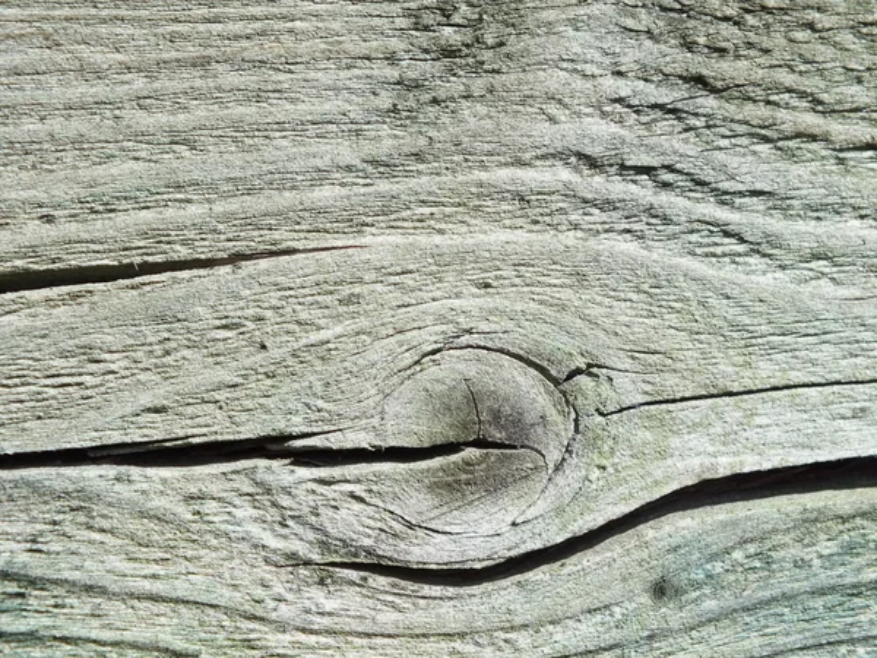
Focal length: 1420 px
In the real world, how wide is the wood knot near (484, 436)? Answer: 25 mm
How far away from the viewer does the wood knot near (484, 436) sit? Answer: 189 mm
